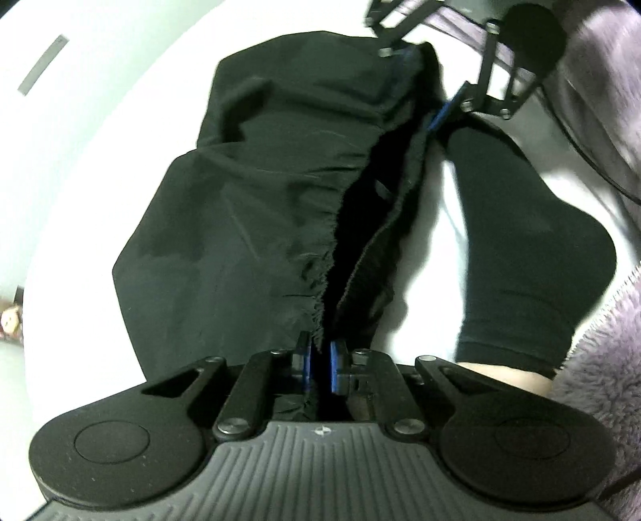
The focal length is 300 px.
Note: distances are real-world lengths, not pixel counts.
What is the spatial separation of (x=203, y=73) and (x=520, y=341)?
1.988ft

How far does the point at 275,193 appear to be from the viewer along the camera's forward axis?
19.6 cm

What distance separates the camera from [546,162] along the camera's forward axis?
17.1 cm

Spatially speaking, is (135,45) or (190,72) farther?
(135,45)

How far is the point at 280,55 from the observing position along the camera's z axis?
0.750 ft

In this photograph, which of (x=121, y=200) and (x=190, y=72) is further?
(x=190, y=72)

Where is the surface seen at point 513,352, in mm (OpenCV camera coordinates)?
(94, 40, 121)

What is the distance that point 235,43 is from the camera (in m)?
0.450

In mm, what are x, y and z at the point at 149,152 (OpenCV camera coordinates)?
(-278, -189, 402)

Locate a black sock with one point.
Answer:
(525, 225)

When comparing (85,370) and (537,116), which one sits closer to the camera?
(537,116)

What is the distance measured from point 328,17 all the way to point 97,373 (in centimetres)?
59.0

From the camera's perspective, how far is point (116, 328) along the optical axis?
28.0 centimetres

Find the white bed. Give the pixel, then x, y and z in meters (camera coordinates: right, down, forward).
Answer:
[123,160], at (-0.377, -0.209, 0.457)

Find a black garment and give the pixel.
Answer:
(257, 209)

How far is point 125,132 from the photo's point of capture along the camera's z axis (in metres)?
0.536

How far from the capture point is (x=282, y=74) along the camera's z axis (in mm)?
224

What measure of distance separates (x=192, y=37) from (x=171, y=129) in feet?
2.098

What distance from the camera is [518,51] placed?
9.9 centimetres

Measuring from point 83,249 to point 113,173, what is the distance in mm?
162

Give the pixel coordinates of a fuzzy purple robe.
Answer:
[601, 341]
